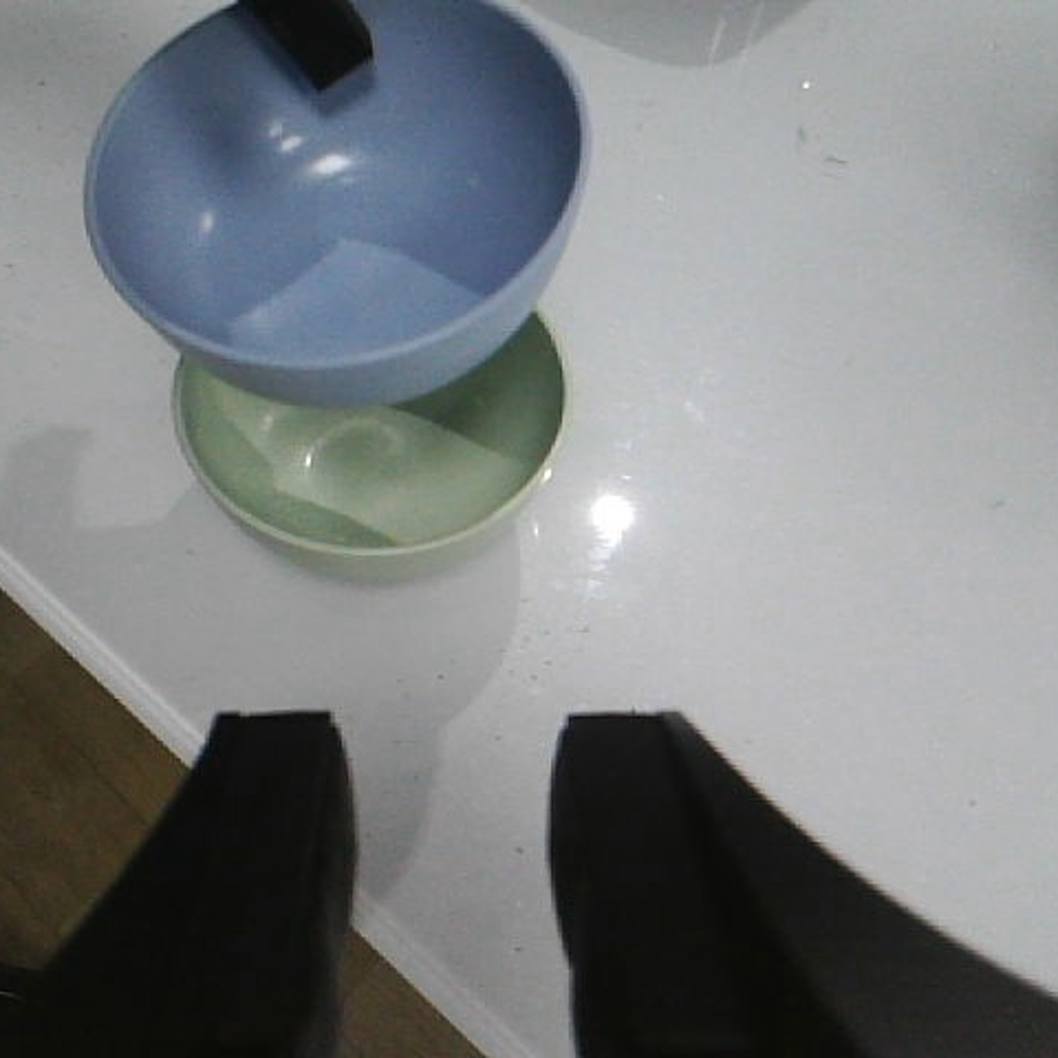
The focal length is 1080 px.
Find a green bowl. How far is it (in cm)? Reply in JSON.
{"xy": [389, 474], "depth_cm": 40.5}
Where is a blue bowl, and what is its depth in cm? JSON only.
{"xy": [333, 199], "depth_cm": 35.1}
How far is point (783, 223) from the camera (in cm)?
49.3
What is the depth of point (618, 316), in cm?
46.1
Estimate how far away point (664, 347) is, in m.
0.452
